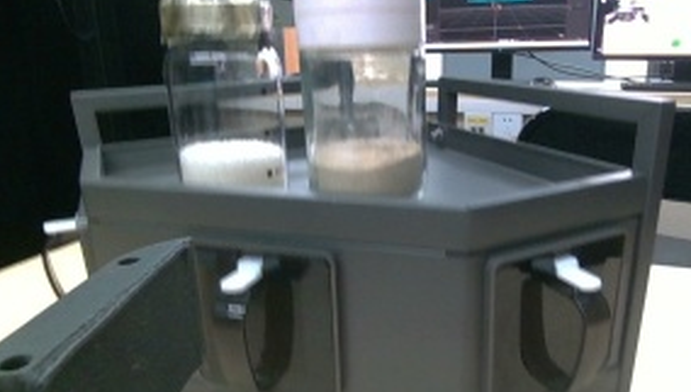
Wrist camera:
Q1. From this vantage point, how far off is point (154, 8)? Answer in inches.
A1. 61.5

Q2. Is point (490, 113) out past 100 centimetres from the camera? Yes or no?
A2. Yes

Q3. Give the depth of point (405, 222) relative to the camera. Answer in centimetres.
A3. 20.7

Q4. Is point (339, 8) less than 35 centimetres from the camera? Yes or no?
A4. Yes

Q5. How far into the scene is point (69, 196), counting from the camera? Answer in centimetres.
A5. 165.5

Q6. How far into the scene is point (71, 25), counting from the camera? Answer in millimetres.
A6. 1574

